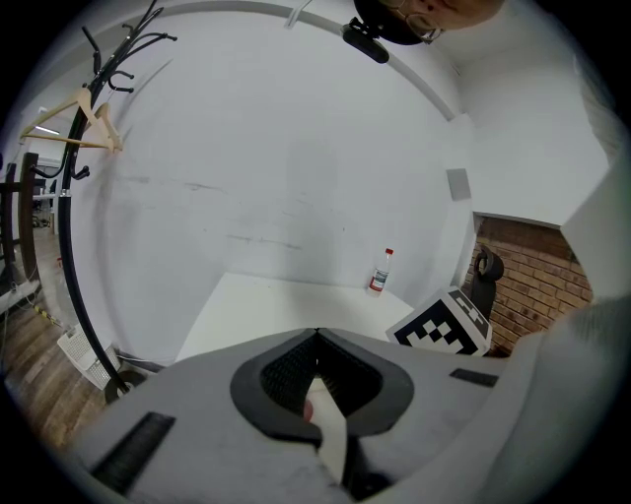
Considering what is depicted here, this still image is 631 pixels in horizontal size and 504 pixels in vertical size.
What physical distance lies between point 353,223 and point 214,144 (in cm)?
64.8

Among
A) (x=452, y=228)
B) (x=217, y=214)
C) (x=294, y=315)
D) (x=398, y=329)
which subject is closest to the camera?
(x=398, y=329)

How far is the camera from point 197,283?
1.618 ft

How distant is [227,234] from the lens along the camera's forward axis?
500 millimetres

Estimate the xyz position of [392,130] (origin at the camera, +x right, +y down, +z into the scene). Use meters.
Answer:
(0.403, -0.644, 0.606)

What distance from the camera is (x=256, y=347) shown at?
0.074m

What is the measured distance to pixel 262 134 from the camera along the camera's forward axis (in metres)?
0.453

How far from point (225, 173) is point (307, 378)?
0.612 meters

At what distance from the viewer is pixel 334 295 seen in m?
0.590

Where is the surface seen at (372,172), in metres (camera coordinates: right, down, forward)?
(0.259, -0.370, 0.624)

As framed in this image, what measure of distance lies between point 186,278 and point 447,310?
2.395 feet

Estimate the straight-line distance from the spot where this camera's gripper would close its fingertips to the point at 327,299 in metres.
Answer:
0.458

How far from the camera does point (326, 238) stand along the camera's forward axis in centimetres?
62.8

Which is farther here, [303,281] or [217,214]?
[303,281]

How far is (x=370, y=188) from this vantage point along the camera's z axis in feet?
2.096

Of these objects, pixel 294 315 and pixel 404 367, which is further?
pixel 294 315

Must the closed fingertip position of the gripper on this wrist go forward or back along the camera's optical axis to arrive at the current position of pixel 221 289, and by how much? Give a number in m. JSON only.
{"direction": "forward", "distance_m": 0.292}

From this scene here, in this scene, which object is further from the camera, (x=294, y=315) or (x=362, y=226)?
(x=362, y=226)

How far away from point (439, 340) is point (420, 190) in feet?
3.103

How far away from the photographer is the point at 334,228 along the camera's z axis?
629mm

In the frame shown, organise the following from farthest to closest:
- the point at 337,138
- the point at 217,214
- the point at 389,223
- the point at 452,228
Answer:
1. the point at 452,228
2. the point at 389,223
3. the point at 337,138
4. the point at 217,214

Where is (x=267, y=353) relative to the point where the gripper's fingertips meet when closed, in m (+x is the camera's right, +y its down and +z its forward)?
(-0.034, 0.001, -0.042)

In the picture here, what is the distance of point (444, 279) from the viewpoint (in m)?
1.052

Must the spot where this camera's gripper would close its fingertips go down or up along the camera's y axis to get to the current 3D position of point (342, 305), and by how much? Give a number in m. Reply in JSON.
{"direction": "down", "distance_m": 0.148}

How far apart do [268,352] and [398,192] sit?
2.818ft

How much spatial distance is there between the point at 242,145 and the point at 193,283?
1.844 ft

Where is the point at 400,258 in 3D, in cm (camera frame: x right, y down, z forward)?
(48.9, 4.0, 79.9)
